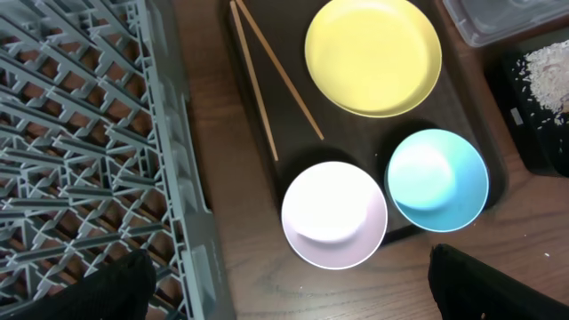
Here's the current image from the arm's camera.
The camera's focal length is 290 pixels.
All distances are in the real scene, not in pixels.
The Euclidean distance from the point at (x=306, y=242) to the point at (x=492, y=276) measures 294 mm.
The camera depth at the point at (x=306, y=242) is 354 mm.
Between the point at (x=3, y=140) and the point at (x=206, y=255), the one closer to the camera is the point at (x=206, y=255).
